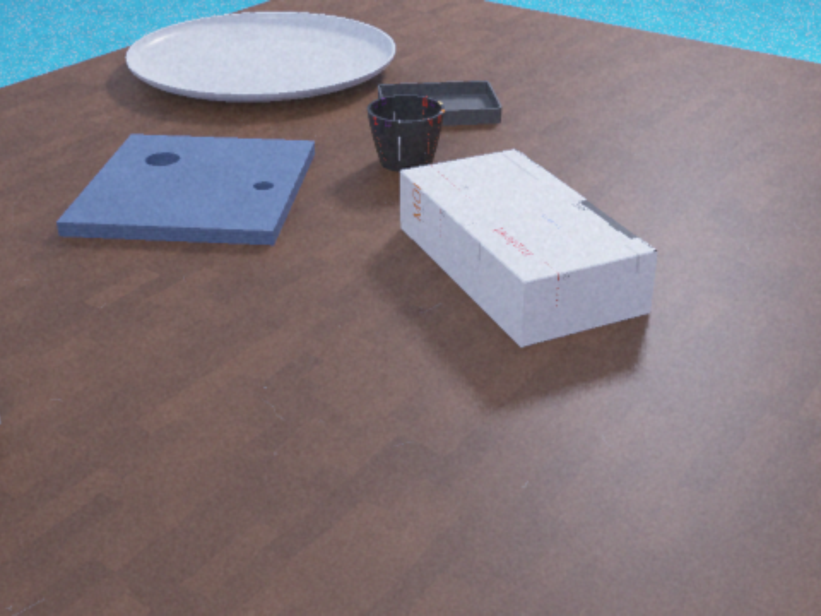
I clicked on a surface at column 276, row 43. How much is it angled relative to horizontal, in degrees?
2 degrees
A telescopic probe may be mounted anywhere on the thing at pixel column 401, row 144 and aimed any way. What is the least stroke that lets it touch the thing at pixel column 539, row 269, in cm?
8 cm
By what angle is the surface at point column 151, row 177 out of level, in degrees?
0 degrees
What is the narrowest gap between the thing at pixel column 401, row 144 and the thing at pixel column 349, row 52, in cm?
11 cm
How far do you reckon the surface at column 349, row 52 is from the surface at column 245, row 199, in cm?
37 cm
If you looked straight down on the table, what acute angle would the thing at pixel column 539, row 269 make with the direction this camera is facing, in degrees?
24 degrees
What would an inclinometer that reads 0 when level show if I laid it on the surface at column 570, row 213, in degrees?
0 degrees
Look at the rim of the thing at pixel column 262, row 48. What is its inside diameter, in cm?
25 cm
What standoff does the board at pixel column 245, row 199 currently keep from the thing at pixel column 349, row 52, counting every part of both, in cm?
8 cm
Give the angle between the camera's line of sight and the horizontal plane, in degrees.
31 degrees
